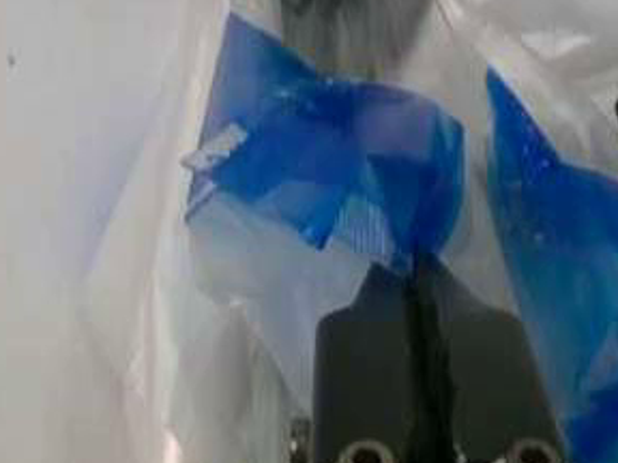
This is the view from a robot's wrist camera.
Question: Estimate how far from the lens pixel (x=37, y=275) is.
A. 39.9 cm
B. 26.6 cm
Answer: B

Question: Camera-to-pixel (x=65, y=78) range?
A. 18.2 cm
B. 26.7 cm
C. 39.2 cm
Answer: B

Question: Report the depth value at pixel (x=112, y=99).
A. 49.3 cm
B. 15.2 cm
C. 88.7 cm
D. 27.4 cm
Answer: D

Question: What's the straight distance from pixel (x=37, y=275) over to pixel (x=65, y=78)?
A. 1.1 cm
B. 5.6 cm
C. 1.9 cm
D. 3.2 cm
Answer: B

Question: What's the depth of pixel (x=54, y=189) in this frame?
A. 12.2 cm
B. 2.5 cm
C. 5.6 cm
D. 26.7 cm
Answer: D

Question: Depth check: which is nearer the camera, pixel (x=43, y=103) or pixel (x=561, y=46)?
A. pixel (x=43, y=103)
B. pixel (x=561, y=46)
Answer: A

